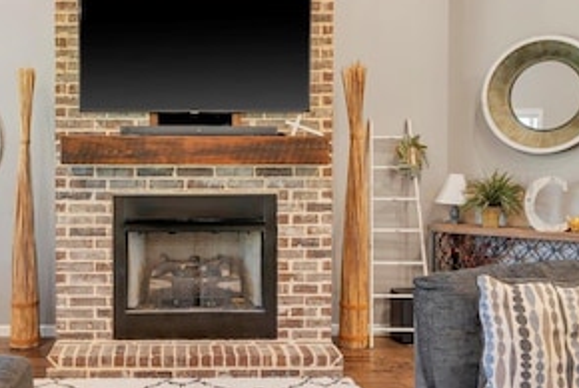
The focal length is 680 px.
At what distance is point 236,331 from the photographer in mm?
4085

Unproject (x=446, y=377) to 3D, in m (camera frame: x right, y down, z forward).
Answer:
(0.51, 0.60, 2.37)

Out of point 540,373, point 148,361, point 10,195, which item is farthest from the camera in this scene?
point 10,195

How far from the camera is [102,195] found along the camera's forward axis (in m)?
3.99

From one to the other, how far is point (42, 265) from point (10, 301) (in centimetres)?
32

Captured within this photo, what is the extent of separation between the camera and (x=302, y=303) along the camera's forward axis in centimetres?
417

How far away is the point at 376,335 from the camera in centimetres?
488

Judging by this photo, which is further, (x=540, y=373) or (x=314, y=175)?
(x=314, y=175)

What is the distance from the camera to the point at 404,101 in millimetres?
4924

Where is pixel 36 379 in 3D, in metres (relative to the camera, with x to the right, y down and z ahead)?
(-1.41, 1.03, 3.66)

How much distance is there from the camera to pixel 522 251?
4605mm

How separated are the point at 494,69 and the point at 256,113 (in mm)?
1788

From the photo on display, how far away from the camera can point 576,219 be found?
4.58m

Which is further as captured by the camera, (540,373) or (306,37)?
(306,37)

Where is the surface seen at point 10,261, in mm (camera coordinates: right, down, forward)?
(-1946, 470, 4531)

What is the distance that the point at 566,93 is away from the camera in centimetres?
481

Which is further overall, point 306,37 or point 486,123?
point 486,123

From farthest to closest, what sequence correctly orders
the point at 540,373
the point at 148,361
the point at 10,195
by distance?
the point at 10,195
the point at 148,361
the point at 540,373

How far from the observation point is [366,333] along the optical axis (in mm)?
4574

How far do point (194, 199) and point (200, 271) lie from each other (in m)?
0.46

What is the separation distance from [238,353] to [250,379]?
0.56ft

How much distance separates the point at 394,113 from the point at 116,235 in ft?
7.04

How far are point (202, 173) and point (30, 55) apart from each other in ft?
5.16
